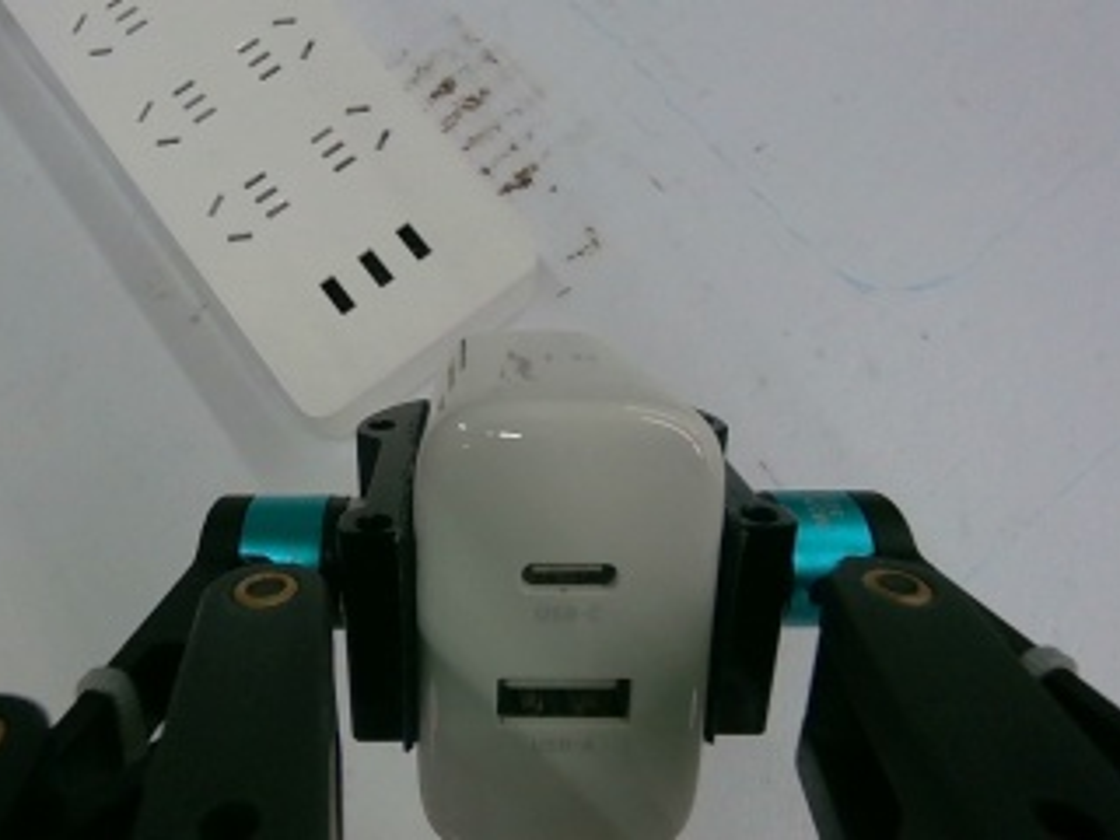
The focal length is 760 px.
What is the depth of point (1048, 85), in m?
0.265
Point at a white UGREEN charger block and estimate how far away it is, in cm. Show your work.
Location: (572, 463)
Endpoints: (418, 586), (712, 586)
Apparent size = 712 − 418 = 294 px
Physical size ≈ 3.0 cm
Depth = focal length × physical size ÷ apparent size = 760 × 3.0 ÷ 294 = 7.8 cm
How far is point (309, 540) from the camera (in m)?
0.085
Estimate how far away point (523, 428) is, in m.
0.072
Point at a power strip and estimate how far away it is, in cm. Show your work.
Location: (358, 253)
Endpoints: (165, 226), (380, 64)
Apparent size = √((380 − 165)² + (226 − 64)²) = 269 px
Physical size ≈ 8.5 cm
Depth = focal length × physical size ÷ apparent size = 760 × 8.5 ÷ 269 = 24.0 cm
